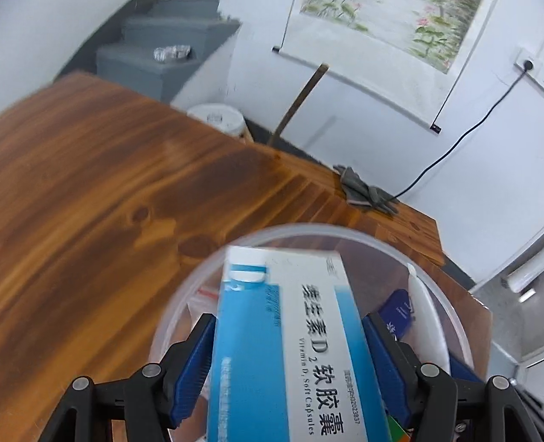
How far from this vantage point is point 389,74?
809 millimetres

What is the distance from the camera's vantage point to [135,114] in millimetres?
322

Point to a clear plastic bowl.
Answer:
(441, 303)

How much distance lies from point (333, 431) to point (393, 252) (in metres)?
0.160

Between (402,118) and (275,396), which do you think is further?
(402,118)

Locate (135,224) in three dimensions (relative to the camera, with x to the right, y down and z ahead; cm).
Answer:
(-11.7, 0.0, 20.4)

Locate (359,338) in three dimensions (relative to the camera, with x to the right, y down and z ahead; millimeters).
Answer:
(35, 48, 94)

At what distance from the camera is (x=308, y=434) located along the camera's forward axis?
0.061 meters

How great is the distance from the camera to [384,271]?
0.196m

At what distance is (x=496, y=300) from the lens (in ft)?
3.946

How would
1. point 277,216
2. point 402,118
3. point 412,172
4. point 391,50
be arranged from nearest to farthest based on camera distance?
point 277,216
point 391,50
point 402,118
point 412,172

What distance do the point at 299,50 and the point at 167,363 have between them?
121.4 cm

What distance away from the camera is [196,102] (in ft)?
4.091

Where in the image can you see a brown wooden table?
[80, 205]

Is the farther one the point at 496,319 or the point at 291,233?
the point at 496,319

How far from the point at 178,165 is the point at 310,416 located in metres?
0.256

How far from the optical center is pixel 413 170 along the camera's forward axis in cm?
96.0

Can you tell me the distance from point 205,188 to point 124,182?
8.6 cm

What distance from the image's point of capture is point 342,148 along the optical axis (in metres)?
1.123
